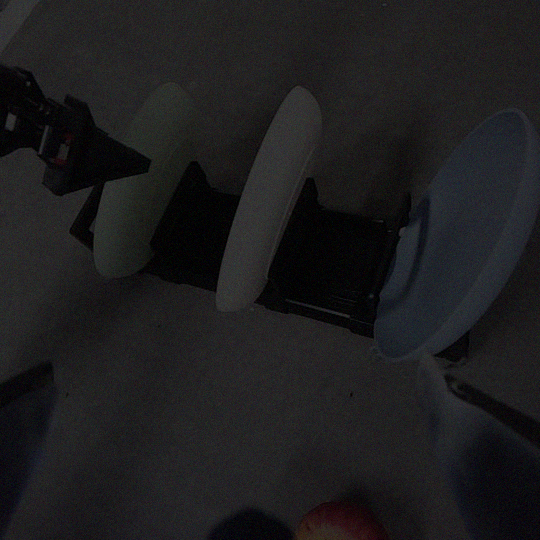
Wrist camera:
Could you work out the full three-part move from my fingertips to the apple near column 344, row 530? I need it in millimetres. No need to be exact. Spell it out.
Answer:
Right seventy millimetres, down two hundred eighteen millimetres, forward one hundred fifty-five millimetres
